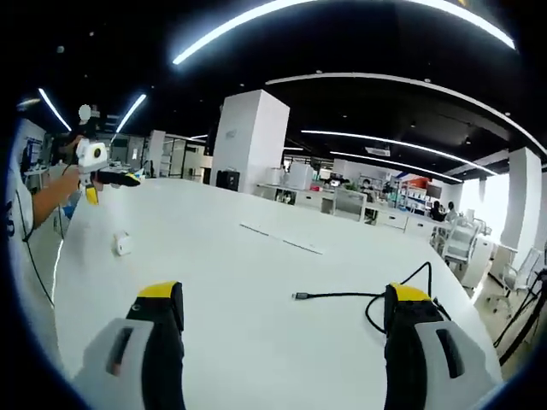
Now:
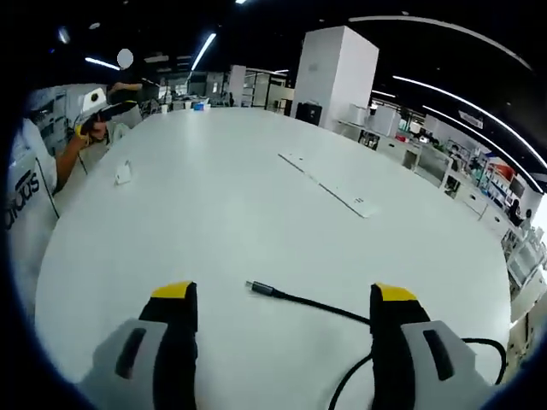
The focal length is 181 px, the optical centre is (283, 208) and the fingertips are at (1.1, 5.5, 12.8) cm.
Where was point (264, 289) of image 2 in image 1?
[303, 296]
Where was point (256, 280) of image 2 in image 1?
[297, 292]
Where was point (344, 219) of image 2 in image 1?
[309, 259]
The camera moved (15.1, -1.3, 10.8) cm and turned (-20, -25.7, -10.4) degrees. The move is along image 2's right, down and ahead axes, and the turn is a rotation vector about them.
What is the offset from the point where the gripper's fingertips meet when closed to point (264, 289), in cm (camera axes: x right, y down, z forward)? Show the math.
Same point in image 1: (303, 296)
Lens distortion: small
Corrected for the turn = (303, 296) rotated by (20, 25.7, 10.4) degrees = (376, 243)
Disparity in x = 376 - 264 = 112 px
Pixels from centre = 376 - 283 = 93 px
Depth = (focal length * move right - pixels from centre * move ahead) / disparity = (181 * 15.1 - 93 * 10.8) / 112 = (2733.1 - 1004.4) / 112 = 1728.7 / 112 = 15.4 cm
Right of the camera: about -1.7 cm
Down from the camera: about 7.4 cm
Offset = (right, down, depth) - fingertips = (-1.7, 7.4, 15.4) - (1.1, 5.5, 12.8) = (-2.8, 1.9, 2.6) cm
Between the fingers? no
